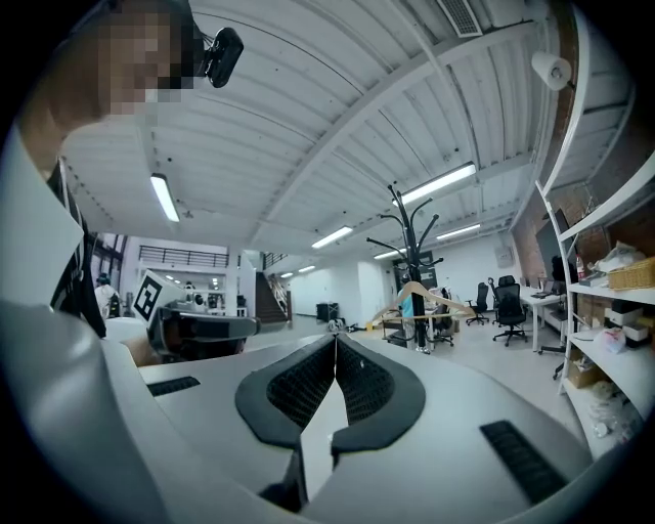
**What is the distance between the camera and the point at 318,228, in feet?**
12.7

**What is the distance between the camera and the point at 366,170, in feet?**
6.5

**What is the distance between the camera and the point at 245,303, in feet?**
17.7

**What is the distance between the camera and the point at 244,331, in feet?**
0.5

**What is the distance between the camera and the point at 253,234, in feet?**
11.7

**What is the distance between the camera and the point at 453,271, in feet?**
15.3

